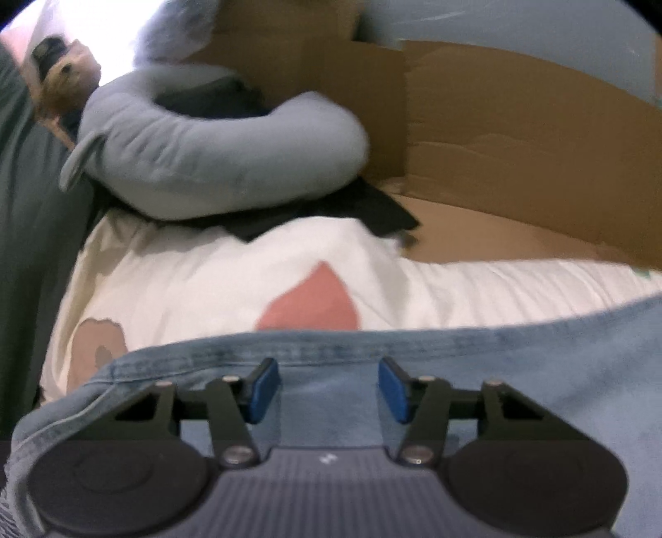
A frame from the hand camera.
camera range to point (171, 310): 0.177 m
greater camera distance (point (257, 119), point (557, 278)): Point (557, 278)
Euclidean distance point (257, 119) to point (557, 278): 0.296 m
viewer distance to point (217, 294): 0.181 m
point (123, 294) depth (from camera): 0.189 m
